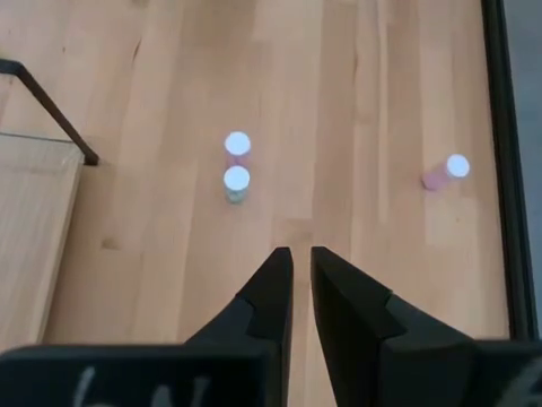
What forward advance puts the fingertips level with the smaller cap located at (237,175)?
0.267 m
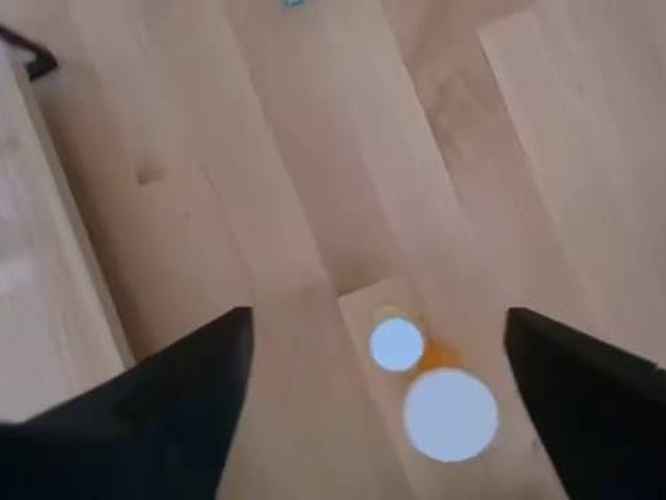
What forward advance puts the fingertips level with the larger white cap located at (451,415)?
0.081 m
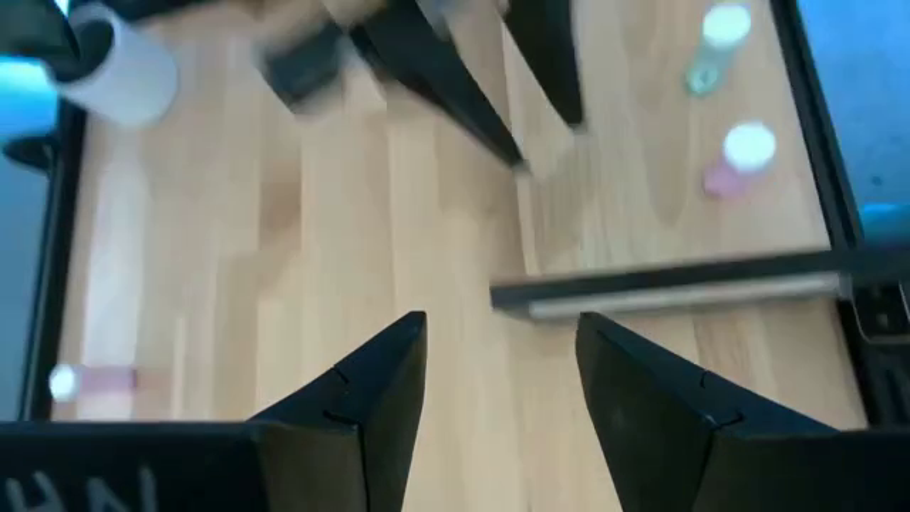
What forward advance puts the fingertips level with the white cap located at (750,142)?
0.172 m
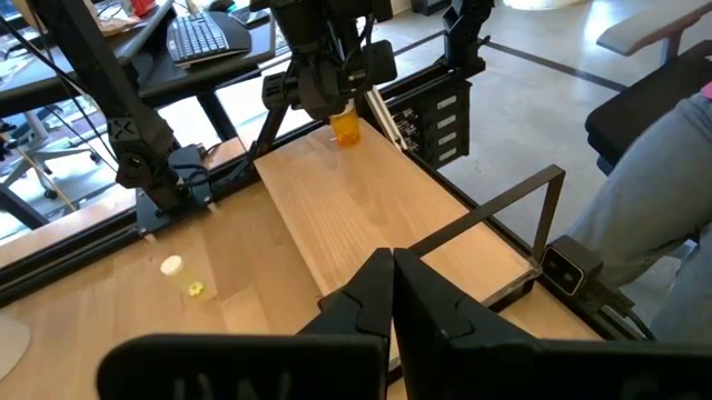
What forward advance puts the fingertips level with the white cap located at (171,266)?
0.295 m
